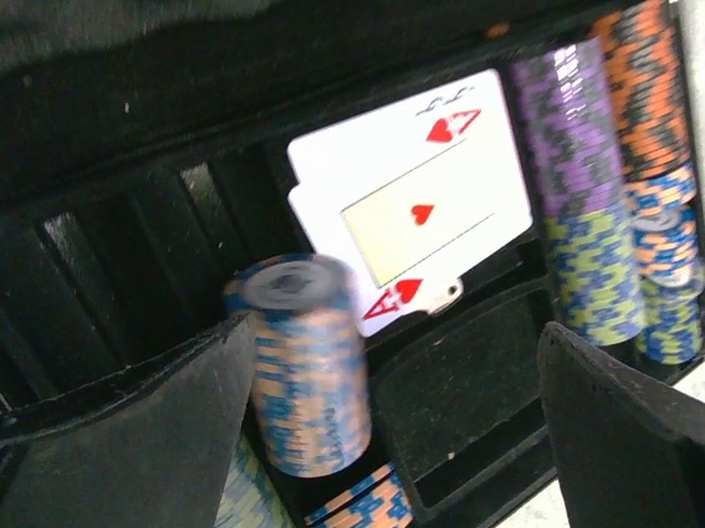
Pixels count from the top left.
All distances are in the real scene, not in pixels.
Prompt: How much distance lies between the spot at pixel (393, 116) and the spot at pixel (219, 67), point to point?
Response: Estimated: 6.5 cm.

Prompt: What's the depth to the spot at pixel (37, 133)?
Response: The depth is 14.1 cm.

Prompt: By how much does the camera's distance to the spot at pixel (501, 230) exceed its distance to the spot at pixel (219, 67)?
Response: 6.6 cm more distance.

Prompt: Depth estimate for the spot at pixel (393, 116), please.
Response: About 19.3 cm from the camera.

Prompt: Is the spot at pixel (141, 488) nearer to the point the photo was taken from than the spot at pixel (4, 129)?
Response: yes

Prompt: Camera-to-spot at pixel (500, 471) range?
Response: About 24.6 cm from the camera.

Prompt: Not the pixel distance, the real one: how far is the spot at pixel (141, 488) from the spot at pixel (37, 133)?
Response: About 9.5 cm.

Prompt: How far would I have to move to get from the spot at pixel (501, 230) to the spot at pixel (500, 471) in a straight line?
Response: It's about 11.6 cm.

